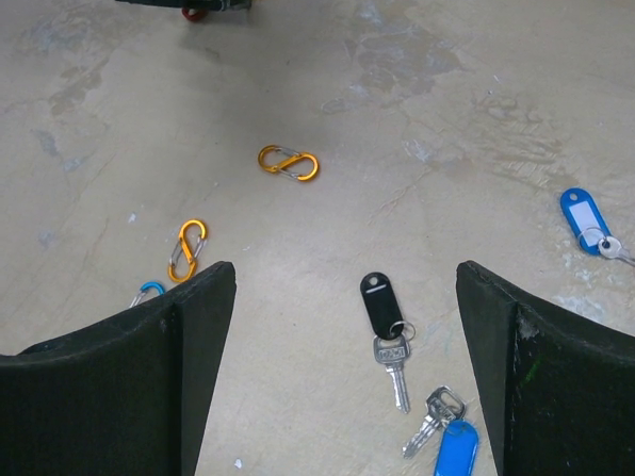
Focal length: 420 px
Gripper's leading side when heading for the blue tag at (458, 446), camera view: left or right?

right

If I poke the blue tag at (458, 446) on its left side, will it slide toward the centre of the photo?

no

